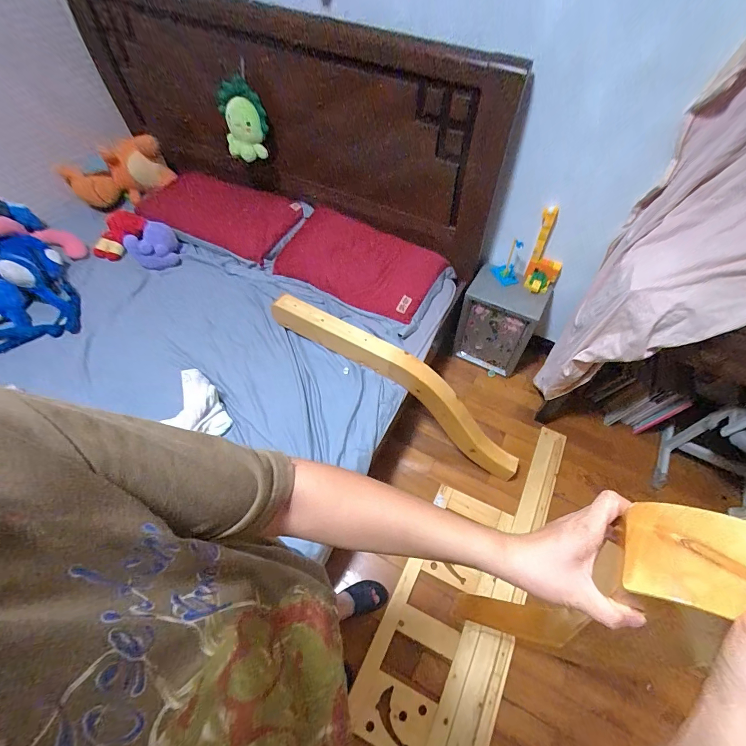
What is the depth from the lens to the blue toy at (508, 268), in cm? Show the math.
Edge pixels: (514, 239), (514, 284)
Actual size across the line of sight ≈ 18.5 cm
Size in the image = 284 - 239 = 45 px
Focal length ≈ 340 px
Depth = focal length * actual size / size in the image = 340 * 18.5 / 45 = 139.8 cm
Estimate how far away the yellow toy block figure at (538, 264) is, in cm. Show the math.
Edge pixels: (558, 207), (532, 293)
Actual size across the line of sight ≈ 35.1 cm
Size in the image = sqrt((558 - 532)^2 + (293 - 207)^2) = 90 px
Depth = focal length * actual size / size in the image = 340 * 35.1 / 90 = 132.6 cm
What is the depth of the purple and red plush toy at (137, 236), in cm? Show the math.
Edge pixels: (98, 238), (181, 262)
Actual size across the line of sight ≈ 35.6 cm
Size in the image = sqrt((181 - 98)^2 + (262 - 238)^2) = 86 px
Depth = focal length * actual size / size in the image = 340 * 35.6 / 86 = 140.7 cm
